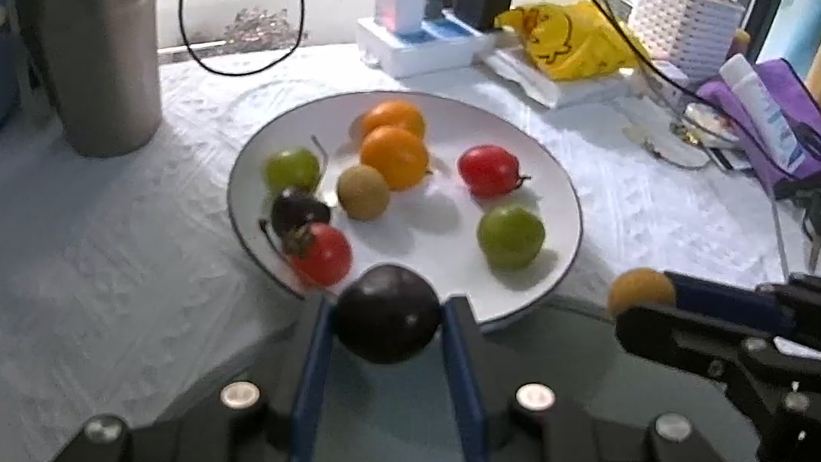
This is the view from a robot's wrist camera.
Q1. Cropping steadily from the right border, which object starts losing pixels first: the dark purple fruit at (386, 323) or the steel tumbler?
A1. the dark purple fruit

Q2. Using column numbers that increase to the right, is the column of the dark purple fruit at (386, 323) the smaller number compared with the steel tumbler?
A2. no

